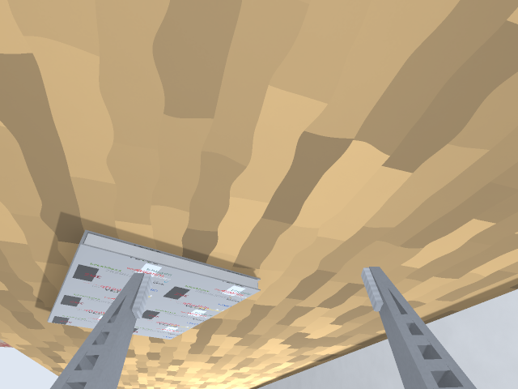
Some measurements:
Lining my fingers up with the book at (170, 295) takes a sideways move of 81 millimeters left.
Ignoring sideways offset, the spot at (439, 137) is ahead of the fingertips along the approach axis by 59 millimeters.
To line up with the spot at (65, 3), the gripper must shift left.
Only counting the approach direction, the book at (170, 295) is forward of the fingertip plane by 94 millimeters.
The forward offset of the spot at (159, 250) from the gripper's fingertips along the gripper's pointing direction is 89 millimeters.
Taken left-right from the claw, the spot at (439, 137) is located 90 millimeters right.
